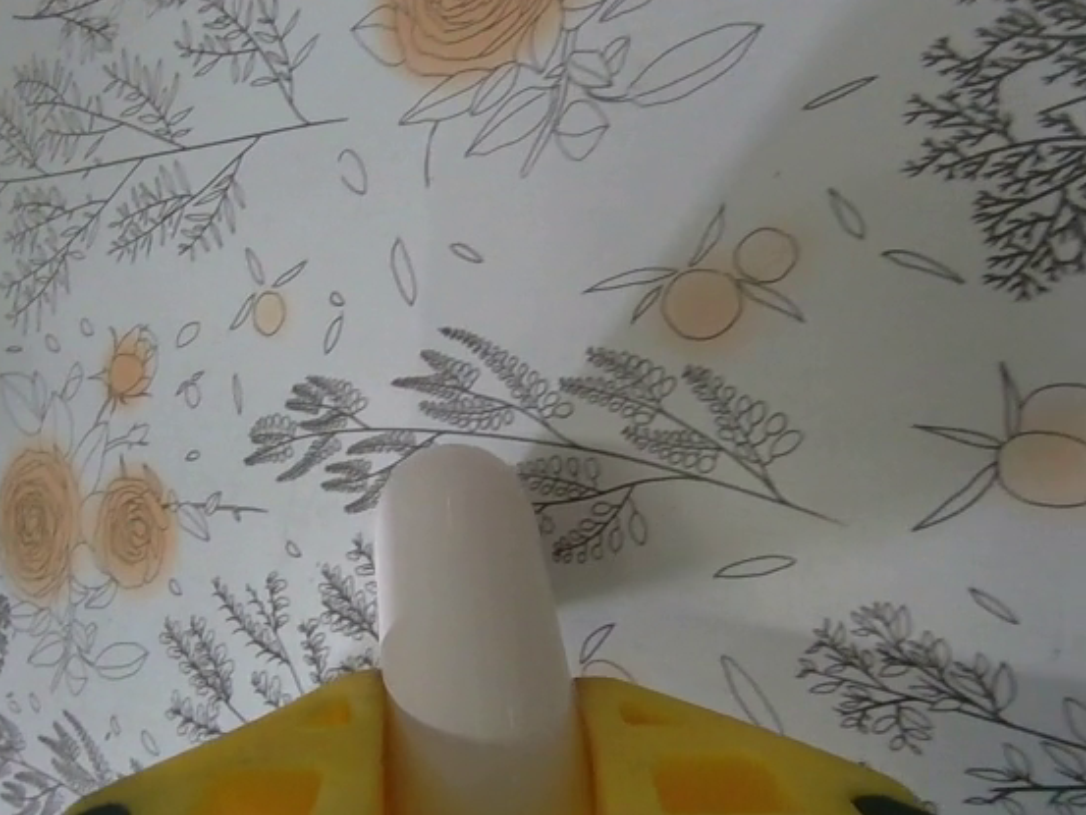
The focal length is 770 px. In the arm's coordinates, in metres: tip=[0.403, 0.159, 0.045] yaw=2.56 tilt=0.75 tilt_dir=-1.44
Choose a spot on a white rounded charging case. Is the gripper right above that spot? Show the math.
White rounded charging case: pixel (464, 582)
Where the gripper would land: (488, 717)
Offset right in the picture ≈ 0.000 m
Offset up in the picture ≈ 0.017 m
Picture right, in the arm's axes = (cos(yaw), sin(yaw)) = (cos(2.56), sin(2.56)) = (-0.836, 0.549)
Picture up, in the arm's axes = (-sin(yaw), cos(yaw)) = (-0.549, -0.836)
Move = offset right × picture right + offset up × picture up = 0.000 × (-0.836, 0.549) + 0.017 × (-0.549, -0.836) = (-0.009, -0.014) m
New position = tip + move = (0.403, 0.159) + (-0.009, -0.014) = (0.394, 0.145) m
Length of the move = √((-0.009)² + (-0.014)²) = 0.017 m
Lined up (within 0.02 m)? 0.017 < 0.02, so yes
